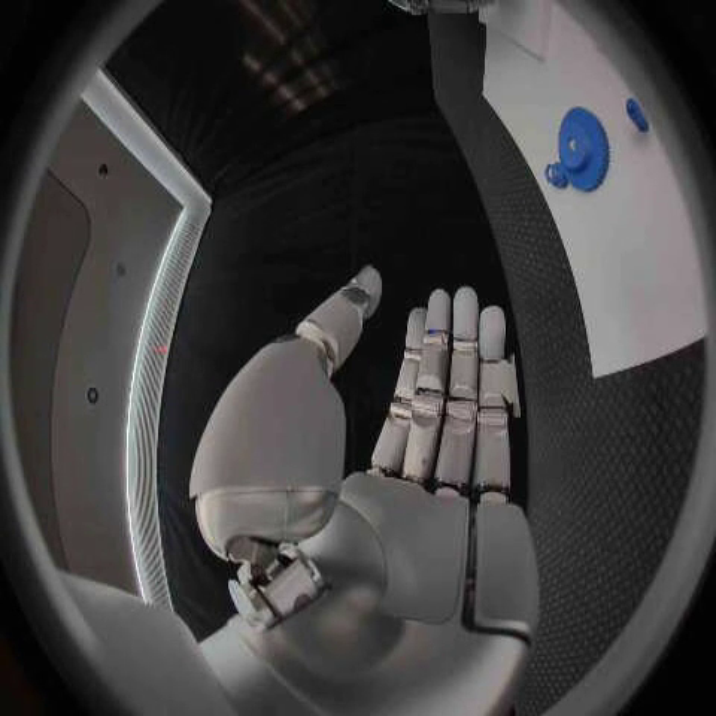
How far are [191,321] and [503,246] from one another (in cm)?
151.1

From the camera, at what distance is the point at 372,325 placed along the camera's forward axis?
0.656m

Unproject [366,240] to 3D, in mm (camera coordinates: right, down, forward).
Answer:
(19, -360, 725)

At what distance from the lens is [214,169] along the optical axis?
3.446ft

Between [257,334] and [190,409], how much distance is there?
0.611m

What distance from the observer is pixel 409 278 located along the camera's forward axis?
648 mm

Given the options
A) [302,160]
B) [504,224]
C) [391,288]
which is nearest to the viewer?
[504,224]

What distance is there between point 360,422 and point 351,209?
68.3 cm

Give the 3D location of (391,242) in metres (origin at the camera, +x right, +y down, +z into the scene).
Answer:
(0.110, -0.341, 0.692)

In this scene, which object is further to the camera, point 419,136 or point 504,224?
point 419,136

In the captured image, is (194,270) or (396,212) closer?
(396,212)

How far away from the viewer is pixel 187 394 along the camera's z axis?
0.928 metres

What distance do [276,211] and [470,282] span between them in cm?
97.8

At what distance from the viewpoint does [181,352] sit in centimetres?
101.5

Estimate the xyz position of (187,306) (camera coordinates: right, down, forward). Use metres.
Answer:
(-1.193, -0.293, 1.082)

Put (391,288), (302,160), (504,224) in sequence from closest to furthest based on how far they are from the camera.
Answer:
(504,224) < (391,288) < (302,160)

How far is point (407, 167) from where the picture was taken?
735mm

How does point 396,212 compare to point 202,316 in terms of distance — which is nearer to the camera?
point 396,212

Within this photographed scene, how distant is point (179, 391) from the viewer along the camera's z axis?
96.2 cm

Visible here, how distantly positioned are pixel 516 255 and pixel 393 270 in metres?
0.472

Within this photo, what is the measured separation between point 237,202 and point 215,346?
843mm

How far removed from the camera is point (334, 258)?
2.470 feet

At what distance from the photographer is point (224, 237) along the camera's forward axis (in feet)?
3.479
